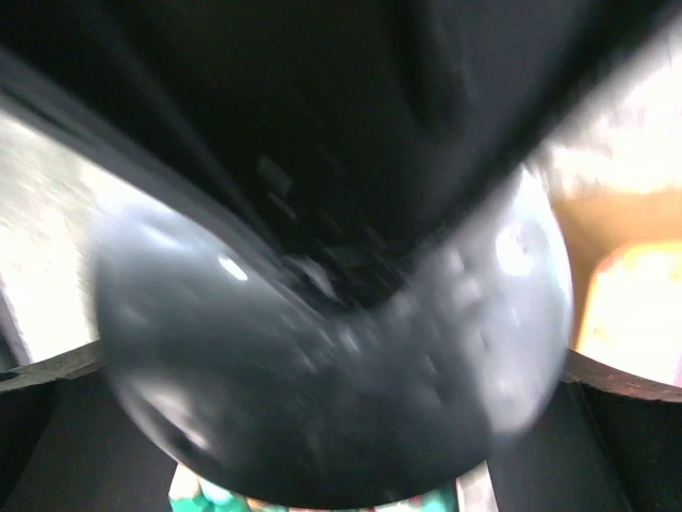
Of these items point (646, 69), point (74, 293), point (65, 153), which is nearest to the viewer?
point (646, 69)

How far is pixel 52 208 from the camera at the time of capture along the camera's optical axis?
0.586 feet

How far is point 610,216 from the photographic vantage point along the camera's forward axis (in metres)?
0.16

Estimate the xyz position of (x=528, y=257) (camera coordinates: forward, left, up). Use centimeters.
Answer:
(6.6, -2.8, -0.1)

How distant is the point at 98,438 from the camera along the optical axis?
0.271ft

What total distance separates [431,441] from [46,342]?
0.22 meters

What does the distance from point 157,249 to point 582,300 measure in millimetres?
169

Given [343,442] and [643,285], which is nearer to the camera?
[343,442]

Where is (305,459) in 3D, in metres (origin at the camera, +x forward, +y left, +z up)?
(0.077, 0.008, -0.038)

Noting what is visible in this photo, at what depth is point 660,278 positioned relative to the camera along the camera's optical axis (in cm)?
17.1

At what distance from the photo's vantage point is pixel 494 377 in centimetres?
7.3

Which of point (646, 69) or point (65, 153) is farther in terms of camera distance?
point (65, 153)

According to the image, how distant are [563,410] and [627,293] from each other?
12.6 cm

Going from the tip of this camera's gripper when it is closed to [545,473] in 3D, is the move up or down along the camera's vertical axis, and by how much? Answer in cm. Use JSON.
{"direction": "down", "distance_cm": 2.5}

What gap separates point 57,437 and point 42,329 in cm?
17.5

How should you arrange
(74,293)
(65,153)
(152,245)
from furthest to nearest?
(74,293) > (65,153) > (152,245)

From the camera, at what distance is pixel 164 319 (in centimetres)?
6.6

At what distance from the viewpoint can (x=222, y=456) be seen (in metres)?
0.08

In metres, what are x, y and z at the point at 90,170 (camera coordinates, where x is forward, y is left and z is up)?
(0.169, 0.106, 0.034)

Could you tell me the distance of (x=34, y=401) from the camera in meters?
0.07

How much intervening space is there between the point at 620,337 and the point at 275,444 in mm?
172

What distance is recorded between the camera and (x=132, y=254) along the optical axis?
63 mm

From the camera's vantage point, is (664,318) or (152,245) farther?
(664,318)

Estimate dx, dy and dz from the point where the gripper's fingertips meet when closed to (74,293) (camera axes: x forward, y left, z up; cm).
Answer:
(5.0, 12.7, 0.0)

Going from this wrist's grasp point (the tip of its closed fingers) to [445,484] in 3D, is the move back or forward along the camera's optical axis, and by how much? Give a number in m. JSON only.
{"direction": "back", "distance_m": 0.069}

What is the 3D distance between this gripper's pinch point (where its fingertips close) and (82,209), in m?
0.12
